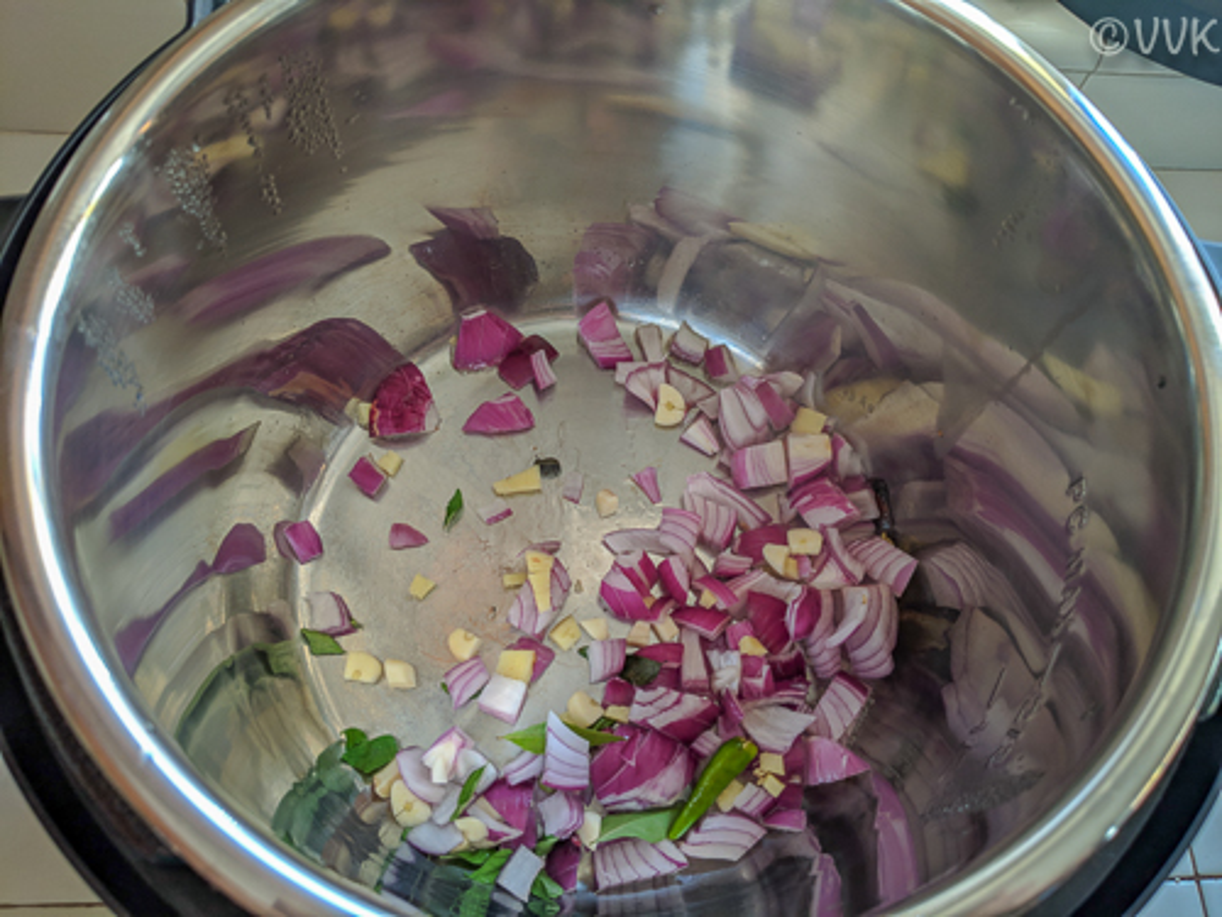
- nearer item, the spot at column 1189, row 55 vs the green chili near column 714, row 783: green chili near column 714, row 783
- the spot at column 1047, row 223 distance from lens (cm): 30.9
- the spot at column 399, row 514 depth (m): 0.371
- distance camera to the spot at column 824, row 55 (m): 0.325
